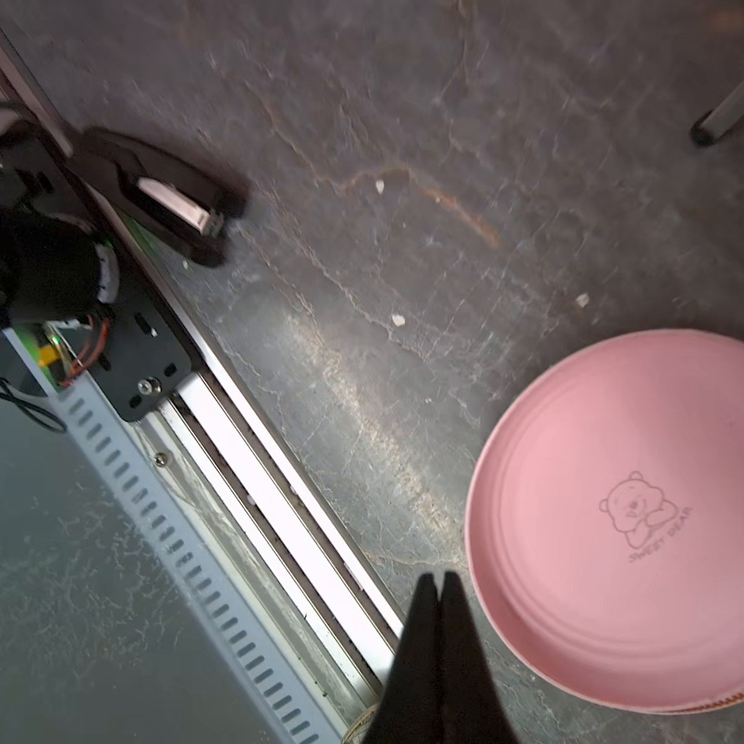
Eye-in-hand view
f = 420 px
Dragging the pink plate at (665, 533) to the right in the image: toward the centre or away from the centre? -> away from the centre
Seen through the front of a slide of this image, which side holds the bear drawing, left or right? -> right
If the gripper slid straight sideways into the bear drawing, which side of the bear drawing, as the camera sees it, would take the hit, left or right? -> left
